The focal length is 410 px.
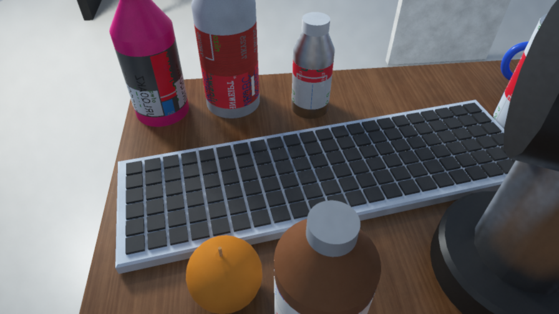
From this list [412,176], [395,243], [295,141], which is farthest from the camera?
[295,141]

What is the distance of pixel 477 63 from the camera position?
1.944ft

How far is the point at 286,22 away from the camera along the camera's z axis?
215.5 centimetres

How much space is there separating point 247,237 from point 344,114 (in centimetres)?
22.0

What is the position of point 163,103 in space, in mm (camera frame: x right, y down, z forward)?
(-135, -62, 471)

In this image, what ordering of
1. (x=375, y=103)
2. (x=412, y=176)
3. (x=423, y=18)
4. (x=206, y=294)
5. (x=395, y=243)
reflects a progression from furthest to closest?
(x=423, y=18), (x=375, y=103), (x=412, y=176), (x=395, y=243), (x=206, y=294)

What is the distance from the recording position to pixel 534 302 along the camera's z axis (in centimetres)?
30.3

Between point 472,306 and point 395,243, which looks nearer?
point 472,306

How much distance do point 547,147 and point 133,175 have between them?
0.354 m

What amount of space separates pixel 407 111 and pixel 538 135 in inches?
11.34

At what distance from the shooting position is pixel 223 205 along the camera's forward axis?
1.274 feet

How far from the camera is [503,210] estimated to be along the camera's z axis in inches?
11.65

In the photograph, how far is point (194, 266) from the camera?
0.308m

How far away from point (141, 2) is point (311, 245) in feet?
1.020

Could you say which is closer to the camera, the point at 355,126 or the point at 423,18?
the point at 355,126

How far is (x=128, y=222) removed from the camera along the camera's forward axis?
37.4cm

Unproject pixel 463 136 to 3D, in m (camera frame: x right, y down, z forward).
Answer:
(0.208, -0.024, 0.458)

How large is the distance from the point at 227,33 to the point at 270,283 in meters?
0.253

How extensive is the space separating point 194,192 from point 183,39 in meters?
1.786

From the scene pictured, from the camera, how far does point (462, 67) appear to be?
58.4 cm

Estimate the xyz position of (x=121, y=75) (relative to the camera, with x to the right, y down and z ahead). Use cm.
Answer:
(-70.3, -36.2, 180.7)

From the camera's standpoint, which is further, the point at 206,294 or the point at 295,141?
the point at 295,141

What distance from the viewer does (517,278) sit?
30.6 cm
